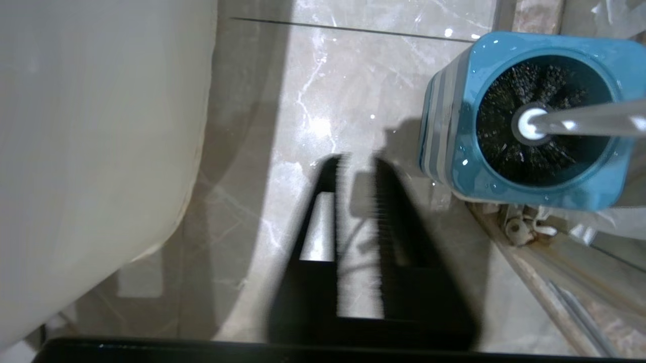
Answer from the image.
* **sensor-to-surface at column 559, row 247 distance:** 25 cm.
* **sensor-to-surface at column 341, row 101 distance:** 38 cm.
* **sensor-to-surface at column 577, row 98 distance:** 20 cm.
* **sensor-to-surface at column 404, row 135 distance:** 38 cm.
* **sensor-to-surface at column 225, row 189 distance:** 41 cm.
* **sensor-to-surface at column 254, row 317 distance:** 45 cm.
* **the surface at column 187, row 254 depth (from camera):** 43 cm.
* **dist the surface at column 254, row 317 to the surface at column 559, row 247:** 37 cm.
